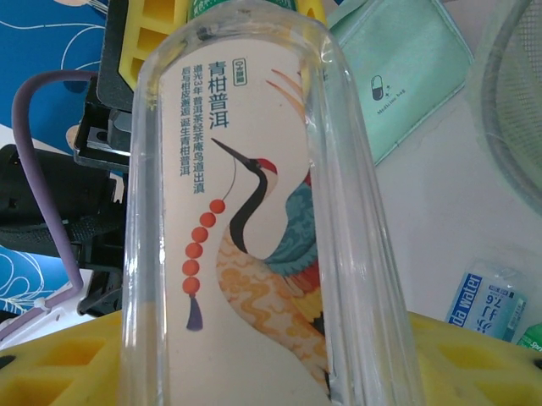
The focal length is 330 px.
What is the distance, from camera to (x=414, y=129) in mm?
585

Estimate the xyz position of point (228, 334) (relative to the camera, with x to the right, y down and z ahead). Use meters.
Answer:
(-0.007, 0.023, 0.058)

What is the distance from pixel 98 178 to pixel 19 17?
18.04 inches

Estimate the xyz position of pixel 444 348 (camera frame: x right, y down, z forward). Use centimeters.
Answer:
(3.7, 3.1, 6.9)

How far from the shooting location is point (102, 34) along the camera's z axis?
53.6 cm

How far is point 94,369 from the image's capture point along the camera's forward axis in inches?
2.38

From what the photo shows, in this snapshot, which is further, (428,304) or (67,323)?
(428,304)

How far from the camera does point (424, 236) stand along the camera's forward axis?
0.494 m

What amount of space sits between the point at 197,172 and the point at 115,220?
186 millimetres

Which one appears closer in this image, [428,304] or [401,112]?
[428,304]

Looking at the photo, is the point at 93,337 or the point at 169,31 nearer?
the point at 93,337

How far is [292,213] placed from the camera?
0.064 meters

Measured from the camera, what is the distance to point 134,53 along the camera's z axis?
4.59 inches

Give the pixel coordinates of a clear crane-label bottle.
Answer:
[254,212]

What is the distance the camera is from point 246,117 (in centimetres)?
7.1

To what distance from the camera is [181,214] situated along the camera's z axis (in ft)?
0.216

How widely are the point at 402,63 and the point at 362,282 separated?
518mm

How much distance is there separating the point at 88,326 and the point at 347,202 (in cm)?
6.5
